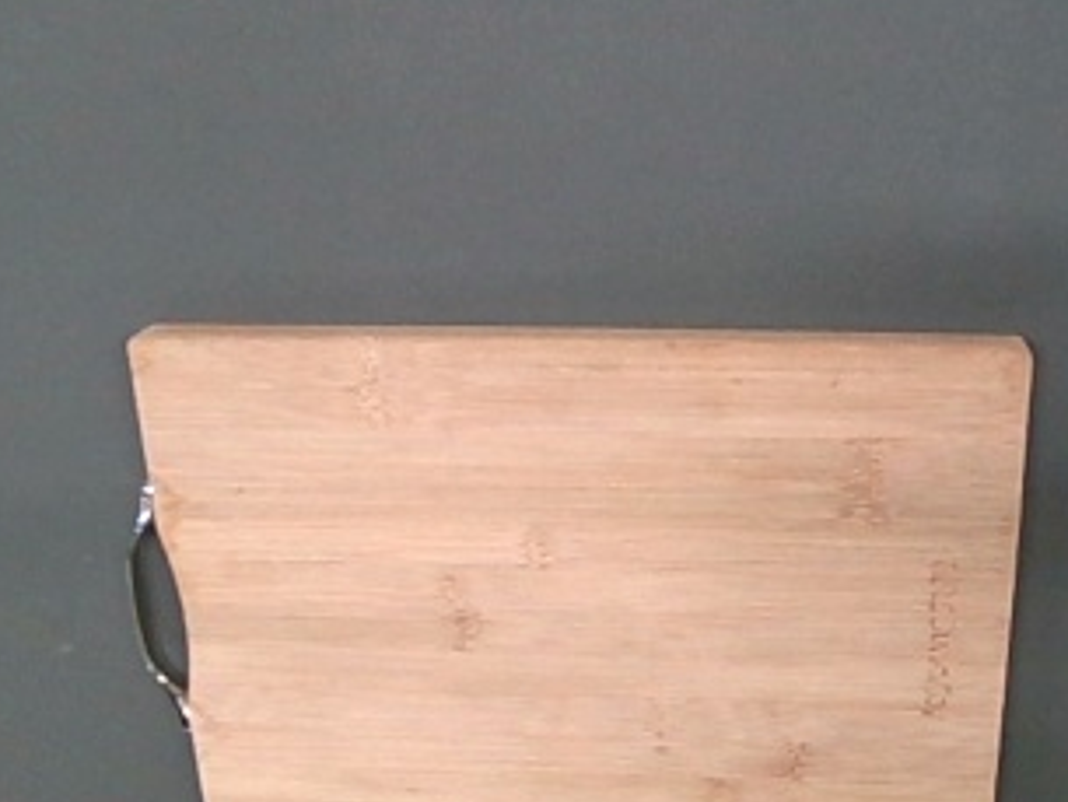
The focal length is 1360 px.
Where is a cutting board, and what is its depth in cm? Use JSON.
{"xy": [583, 611], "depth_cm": 52.6}
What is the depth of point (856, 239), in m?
0.482
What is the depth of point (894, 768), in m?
0.544
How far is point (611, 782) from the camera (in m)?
0.554
